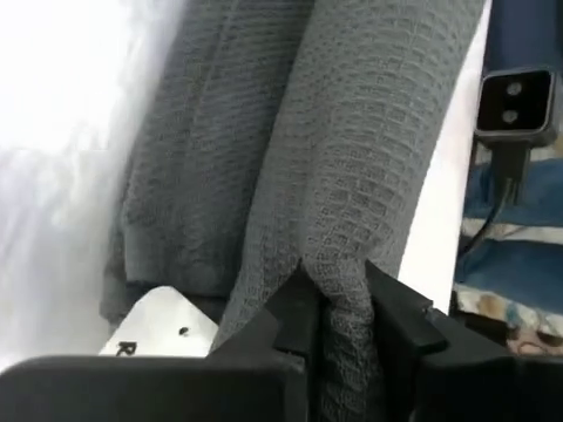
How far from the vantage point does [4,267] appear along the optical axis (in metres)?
0.108

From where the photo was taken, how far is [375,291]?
8.1 centimetres

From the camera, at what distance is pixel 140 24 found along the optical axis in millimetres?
126

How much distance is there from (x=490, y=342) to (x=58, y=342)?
0.390 feet

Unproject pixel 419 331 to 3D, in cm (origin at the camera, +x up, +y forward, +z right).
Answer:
(-2.0, 6.3, 2.3)

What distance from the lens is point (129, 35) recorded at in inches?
4.88

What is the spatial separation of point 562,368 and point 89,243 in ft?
0.403

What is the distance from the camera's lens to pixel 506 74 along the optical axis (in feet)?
0.758

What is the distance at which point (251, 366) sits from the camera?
0.114 feet

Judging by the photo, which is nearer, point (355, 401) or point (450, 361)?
point (450, 361)

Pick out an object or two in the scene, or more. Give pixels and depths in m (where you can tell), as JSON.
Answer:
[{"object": "towel", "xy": [338, 298], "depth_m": 0.080}, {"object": "white tag", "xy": [155, 328]}]

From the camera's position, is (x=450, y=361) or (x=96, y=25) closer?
(x=450, y=361)

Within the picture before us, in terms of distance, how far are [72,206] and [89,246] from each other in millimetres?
13

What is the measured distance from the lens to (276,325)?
0.218ft

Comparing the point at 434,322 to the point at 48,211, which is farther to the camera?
the point at 48,211

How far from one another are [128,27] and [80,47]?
0.017m

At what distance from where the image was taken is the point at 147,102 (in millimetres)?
129

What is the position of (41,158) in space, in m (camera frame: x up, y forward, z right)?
(0.015, 0.111, -0.069)
